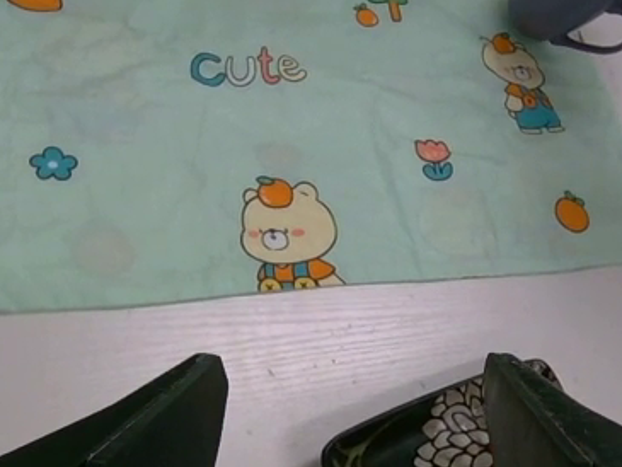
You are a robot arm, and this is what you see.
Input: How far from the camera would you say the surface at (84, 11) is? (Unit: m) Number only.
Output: 0.502
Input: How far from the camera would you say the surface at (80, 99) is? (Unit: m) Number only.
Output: 0.467
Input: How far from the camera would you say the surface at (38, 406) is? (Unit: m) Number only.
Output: 0.370
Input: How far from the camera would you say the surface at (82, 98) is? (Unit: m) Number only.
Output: 0.468
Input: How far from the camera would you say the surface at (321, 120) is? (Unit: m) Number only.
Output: 0.523
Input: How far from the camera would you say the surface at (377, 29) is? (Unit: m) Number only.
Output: 0.588
